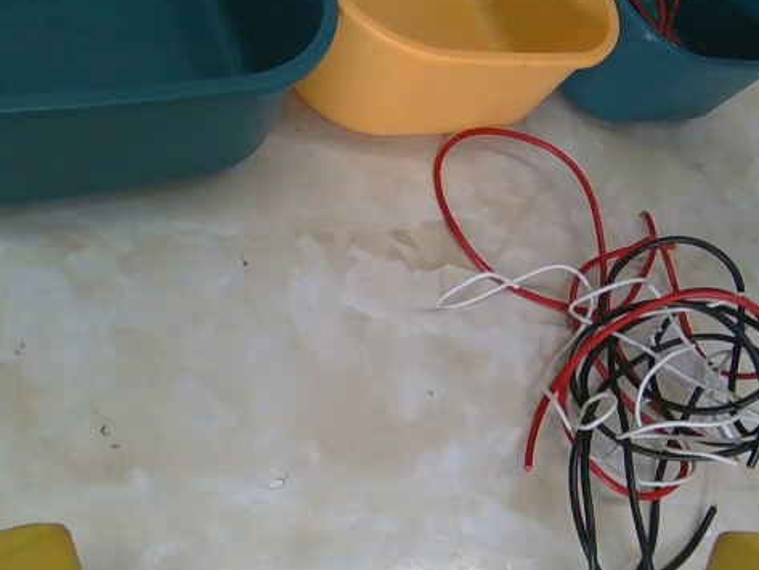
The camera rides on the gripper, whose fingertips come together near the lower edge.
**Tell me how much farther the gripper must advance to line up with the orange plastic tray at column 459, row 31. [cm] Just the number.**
31.4

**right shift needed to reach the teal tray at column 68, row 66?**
nope

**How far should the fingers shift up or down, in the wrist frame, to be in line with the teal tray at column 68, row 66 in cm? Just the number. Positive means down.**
-5.7

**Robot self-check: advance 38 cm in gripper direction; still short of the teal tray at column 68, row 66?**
nope

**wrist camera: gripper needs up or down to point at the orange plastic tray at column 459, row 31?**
up

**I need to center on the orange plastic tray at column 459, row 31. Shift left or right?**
right

